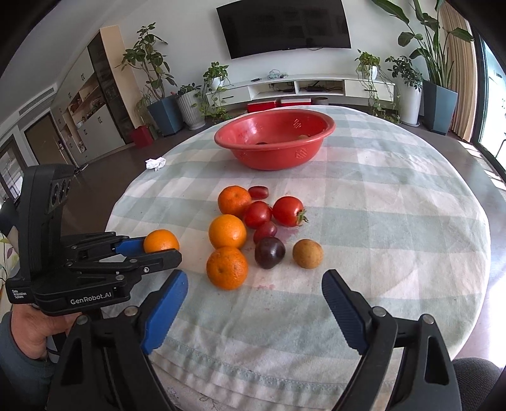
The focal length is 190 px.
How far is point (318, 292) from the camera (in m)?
0.151
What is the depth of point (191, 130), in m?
2.240
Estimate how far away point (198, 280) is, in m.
0.185
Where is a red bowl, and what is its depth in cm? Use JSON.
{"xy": [280, 129], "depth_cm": 35.9}
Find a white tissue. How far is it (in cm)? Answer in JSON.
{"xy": [158, 163], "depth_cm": 39.0}
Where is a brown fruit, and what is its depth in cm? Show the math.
Position in the image: (308, 253)
Edge pixels: (303, 267), (312, 240)
Apparent size = √((312 - 303)² + (267 - 240)²) = 28 px
True size ≈ 2.5 cm
Depth = focal length · true size / apparent size = 190 · 2.5 / 28 = 17.0 cm
